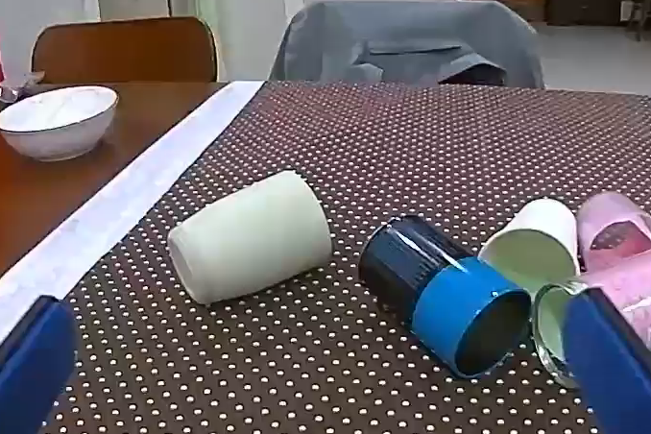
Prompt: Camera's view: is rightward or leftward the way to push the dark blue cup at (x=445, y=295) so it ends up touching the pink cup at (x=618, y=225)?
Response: Rightward

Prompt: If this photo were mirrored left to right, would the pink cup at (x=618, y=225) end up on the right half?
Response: No

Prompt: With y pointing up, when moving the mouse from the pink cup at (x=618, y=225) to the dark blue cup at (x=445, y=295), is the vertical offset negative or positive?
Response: Negative

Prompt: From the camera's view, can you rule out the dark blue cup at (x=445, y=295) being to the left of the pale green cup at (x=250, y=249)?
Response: Yes

